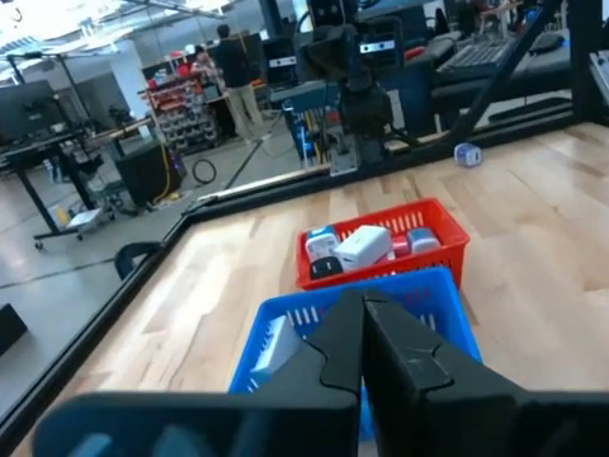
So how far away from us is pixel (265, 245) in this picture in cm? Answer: 59.8 cm
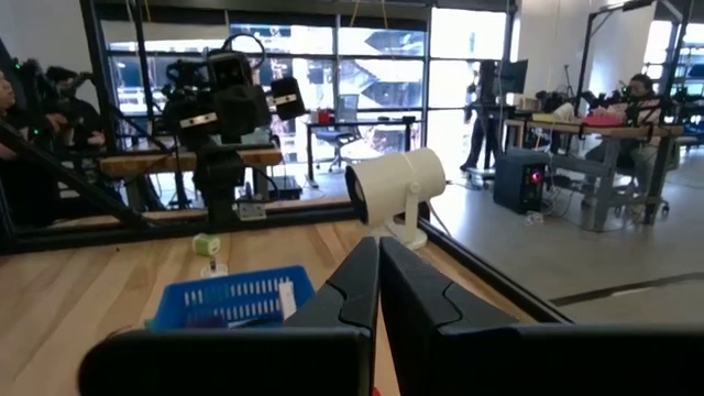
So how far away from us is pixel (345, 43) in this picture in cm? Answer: 410.2 cm
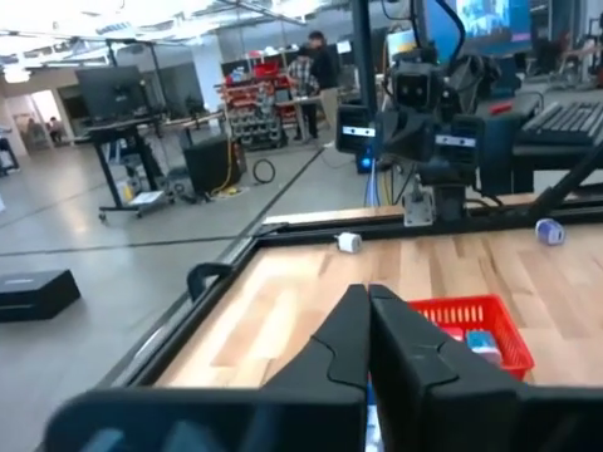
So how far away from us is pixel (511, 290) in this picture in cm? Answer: 50.7 cm
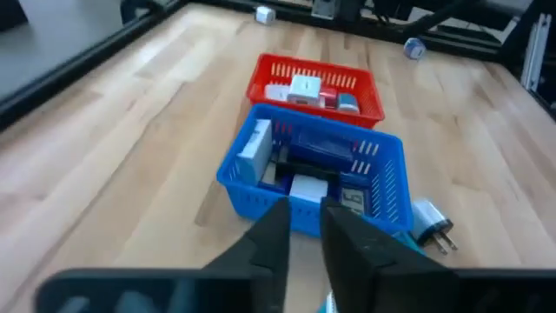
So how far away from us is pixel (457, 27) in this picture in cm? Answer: 71.8 cm
